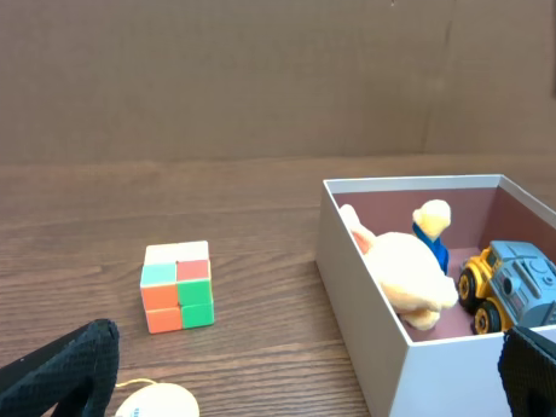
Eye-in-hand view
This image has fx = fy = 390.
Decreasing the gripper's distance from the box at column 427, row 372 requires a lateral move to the right.
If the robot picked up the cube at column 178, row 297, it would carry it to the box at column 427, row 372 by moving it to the right in the frame.
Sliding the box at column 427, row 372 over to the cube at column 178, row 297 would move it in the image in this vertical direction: up.
